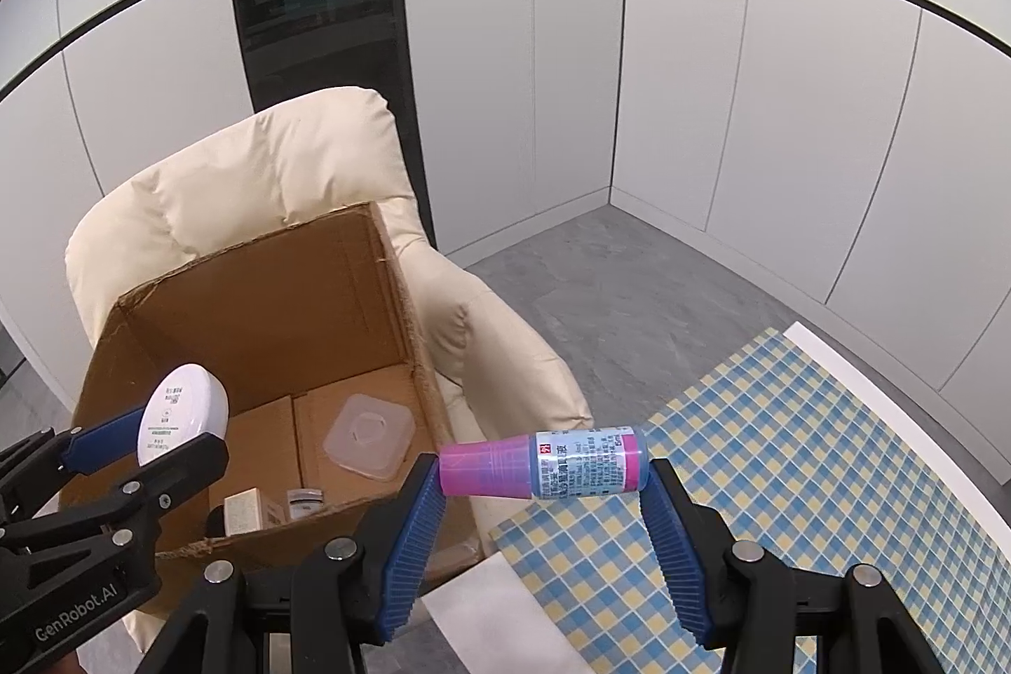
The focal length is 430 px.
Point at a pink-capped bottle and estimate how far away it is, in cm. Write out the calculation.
Pixel: (592, 461)
Edges: (542, 432), (546, 498)
Size in pixels = sqrt((546 - 542)^2 + (498 - 432)^2) = 66 px
Real size: about 1.8 cm
Distance = focal length * real size / size in pixels = 430 * 1.8 / 66 = 11.7 cm
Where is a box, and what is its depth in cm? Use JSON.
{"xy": [300, 319], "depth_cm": 39.8}
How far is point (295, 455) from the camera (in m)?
0.41
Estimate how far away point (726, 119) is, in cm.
105.1
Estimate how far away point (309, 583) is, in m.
0.06
